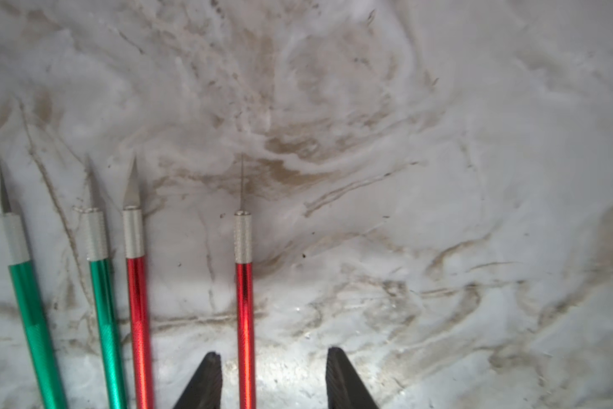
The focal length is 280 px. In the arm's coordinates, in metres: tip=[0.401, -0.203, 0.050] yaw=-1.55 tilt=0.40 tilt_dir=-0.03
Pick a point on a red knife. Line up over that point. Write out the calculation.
Red knife: pixel (245, 292)
Where the gripper would land: (268, 315)
Error right in the image ≈ -0.010 m
Error up in the image ≈ 0.011 m
Image right, in the arm's axes = (cos(yaw), sin(yaw)) = (cos(-1.55), sin(-1.55)) = (0.021, -1.000)
Image up, in the arm's axes = (-sin(yaw), cos(yaw)) = (1.000, 0.021)
Move = error right · image right + error up · image up = -0.010 · (0.021, -1.000) + 0.011 · (1.000, 0.021) = (0.011, 0.010) m
Target = tip + move = (0.401, -0.203) + (0.011, 0.010) = (0.412, -0.193) m
Distance to move = √(0.011² + 0.010²) = 0.015 m
Lined up already (within 0.02 m)? 0.015 < 0.02, so yes
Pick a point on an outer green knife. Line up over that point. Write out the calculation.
Outer green knife: pixel (29, 314)
Where the gripper would land: (268, 315)
Error right in the image ≈ -0.107 m
Error up in the image ≈ 0.003 m
Image right, in the arm's axes = (cos(yaw), sin(yaw)) = (cos(-1.55), sin(-1.55)) = (0.021, -1.000)
Image up, in the arm's axes = (-sin(yaw), cos(yaw)) = (1.000, 0.021)
Move = error right · image right + error up · image up = -0.107 · (0.021, -1.000) + 0.003 · (1.000, 0.021) = (0.001, 0.107) m
Target = tip + move = (0.401, -0.203) + (0.001, 0.107) = (0.402, -0.096) m
Distance to move = √(0.001² + 0.107²) = 0.107 m
Lined up already (within 0.02 m)? 0.107 ≥ 0.02, so no
